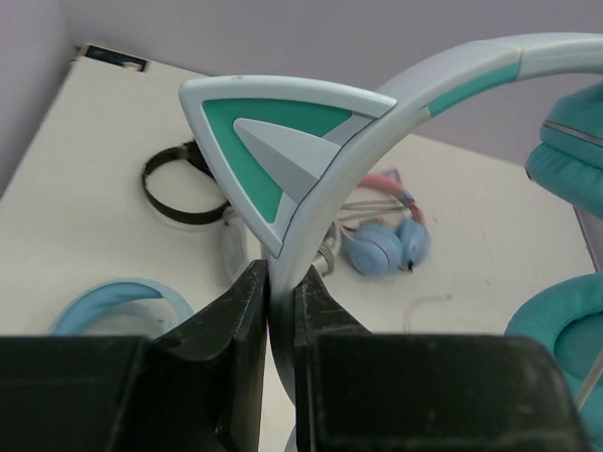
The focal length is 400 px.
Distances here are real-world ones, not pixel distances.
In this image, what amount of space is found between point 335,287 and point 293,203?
537mm

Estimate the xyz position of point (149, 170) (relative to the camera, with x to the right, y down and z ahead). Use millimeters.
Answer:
(-240, -88, 623)

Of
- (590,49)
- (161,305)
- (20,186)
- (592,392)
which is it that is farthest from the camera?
(20,186)

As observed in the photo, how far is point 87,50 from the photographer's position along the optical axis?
70.7cm

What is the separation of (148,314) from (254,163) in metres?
0.472

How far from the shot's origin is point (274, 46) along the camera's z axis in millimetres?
729

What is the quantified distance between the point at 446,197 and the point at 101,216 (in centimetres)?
63.0

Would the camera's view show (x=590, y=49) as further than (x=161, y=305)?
No

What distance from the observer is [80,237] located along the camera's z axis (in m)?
0.551

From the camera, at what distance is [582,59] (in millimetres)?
97

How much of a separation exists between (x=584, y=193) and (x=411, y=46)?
714mm

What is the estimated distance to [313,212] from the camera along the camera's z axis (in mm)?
109

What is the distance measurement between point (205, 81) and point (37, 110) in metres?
0.692

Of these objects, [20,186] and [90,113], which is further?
[90,113]

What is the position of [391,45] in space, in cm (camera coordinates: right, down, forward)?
(16.8, -33.6, 73.4)

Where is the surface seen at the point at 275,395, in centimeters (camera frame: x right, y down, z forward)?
(-3.4, 22.8, 53.1)

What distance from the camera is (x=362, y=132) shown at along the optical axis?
0.101 meters

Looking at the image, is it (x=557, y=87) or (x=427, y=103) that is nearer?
(x=427, y=103)

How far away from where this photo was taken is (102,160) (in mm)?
616

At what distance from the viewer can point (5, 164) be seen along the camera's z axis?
0.571m

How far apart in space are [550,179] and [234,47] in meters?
0.712

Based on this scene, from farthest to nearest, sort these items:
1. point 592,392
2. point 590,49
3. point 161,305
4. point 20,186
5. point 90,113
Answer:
1. point 90,113
2. point 20,186
3. point 161,305
4. point 592,392
5. point 590,49

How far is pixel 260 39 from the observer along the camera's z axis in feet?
2.349
